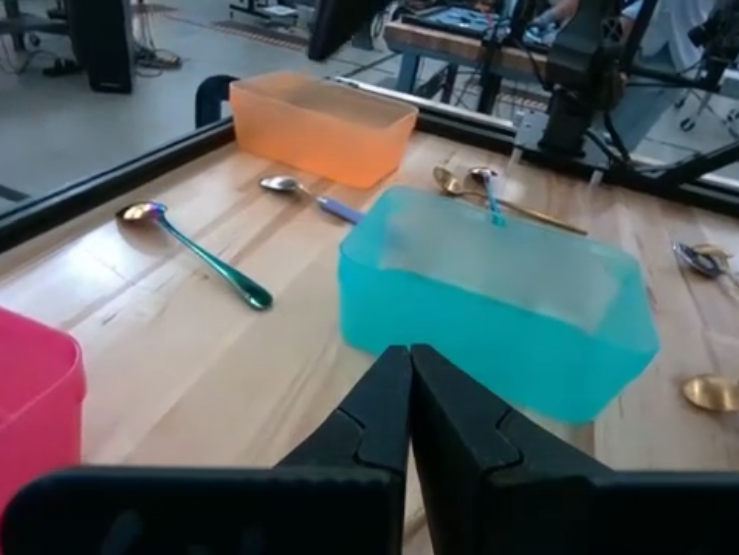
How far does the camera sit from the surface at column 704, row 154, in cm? 63 centimetres
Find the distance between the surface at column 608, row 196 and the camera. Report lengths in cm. 63 centimetres
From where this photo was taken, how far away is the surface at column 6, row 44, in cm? 354 centimetres
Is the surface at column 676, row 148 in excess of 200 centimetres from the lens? yes
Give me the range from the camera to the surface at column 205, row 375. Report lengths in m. 0.29 metres
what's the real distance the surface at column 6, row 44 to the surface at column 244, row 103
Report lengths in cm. 418 centimetres
